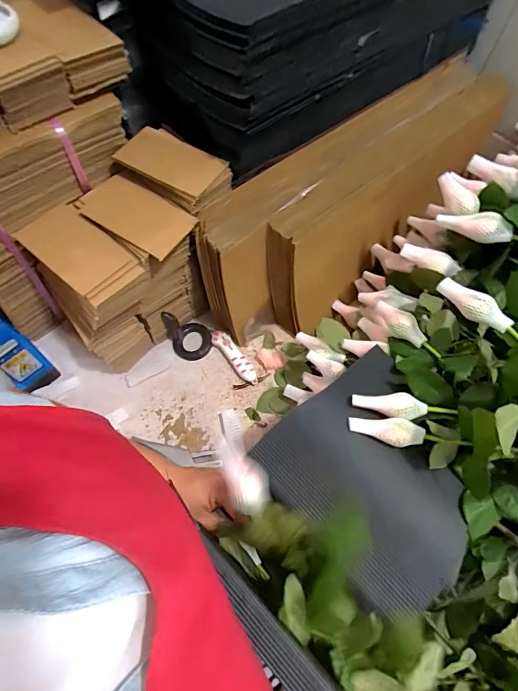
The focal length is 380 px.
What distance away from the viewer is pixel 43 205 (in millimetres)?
512

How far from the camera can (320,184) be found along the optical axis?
1.929ft

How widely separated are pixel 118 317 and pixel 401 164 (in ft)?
1.606

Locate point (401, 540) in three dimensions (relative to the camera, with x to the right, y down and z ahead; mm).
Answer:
(138, 191, 367)

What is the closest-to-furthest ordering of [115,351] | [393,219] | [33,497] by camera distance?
[33,497] → [115,351] → [393,219]

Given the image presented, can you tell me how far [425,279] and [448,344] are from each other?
0.359 feet

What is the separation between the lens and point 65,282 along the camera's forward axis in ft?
1.581

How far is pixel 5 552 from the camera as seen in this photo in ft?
0.554

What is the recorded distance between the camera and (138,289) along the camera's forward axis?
19.98 inches

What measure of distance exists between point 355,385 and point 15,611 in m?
0.407

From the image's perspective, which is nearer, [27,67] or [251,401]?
[27,67]

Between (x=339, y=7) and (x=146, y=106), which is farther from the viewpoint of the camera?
(x=146, y=106)

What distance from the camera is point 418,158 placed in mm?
635

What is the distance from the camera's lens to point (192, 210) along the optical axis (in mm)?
529

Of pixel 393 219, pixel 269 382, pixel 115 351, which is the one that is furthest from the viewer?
pixel 393 219

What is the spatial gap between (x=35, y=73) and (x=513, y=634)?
79.1 cm

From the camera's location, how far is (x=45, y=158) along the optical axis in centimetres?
47.3

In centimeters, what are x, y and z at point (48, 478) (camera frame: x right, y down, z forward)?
(-11.9, 7.6, 20.9)

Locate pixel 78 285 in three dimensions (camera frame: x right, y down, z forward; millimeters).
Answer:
(-226, -73, 476)

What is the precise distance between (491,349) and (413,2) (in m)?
0.487

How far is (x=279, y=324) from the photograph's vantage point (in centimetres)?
69.0

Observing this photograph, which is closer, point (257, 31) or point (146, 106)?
point (257, 31)

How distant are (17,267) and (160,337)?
0.234 m
